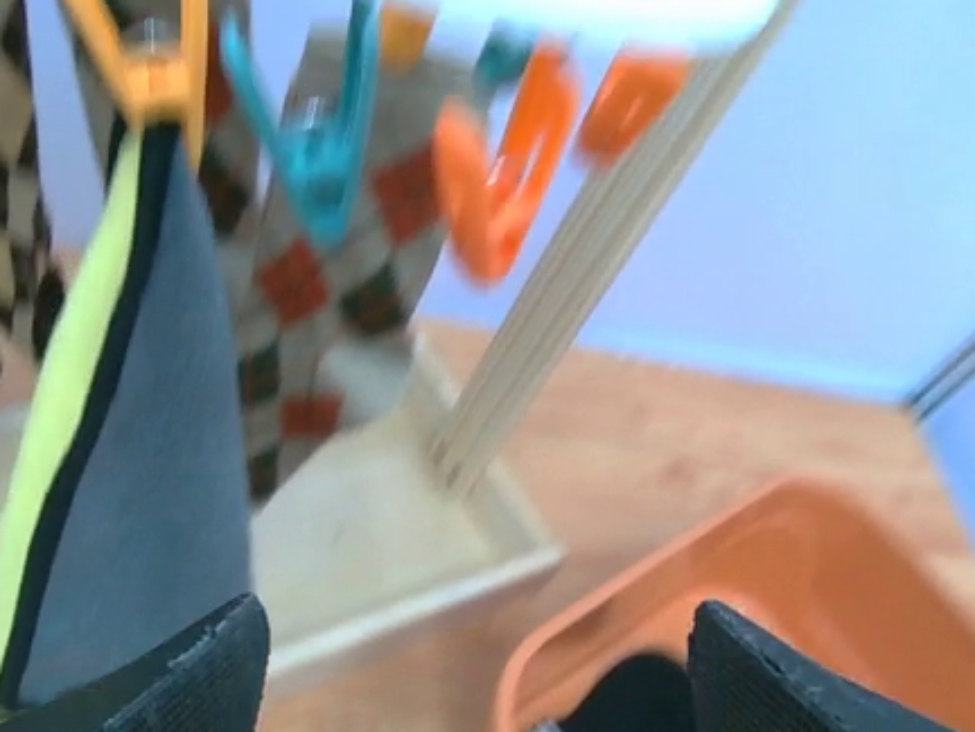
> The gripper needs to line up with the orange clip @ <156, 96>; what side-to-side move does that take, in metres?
0.077 metres to the left
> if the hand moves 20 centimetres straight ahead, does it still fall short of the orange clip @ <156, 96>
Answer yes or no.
No
